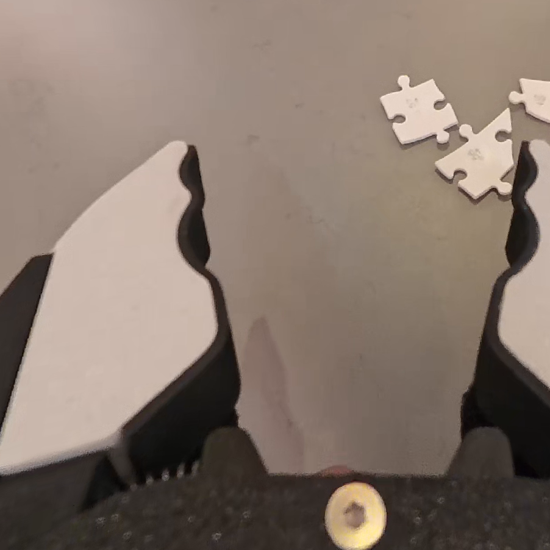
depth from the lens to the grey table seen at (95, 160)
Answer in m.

0.253 m

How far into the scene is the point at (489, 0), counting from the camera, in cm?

20.6 cm

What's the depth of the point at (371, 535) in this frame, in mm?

55 mm

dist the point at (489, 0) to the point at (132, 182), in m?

0.201 m

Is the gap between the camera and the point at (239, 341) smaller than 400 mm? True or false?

true

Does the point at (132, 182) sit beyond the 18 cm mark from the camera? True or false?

false

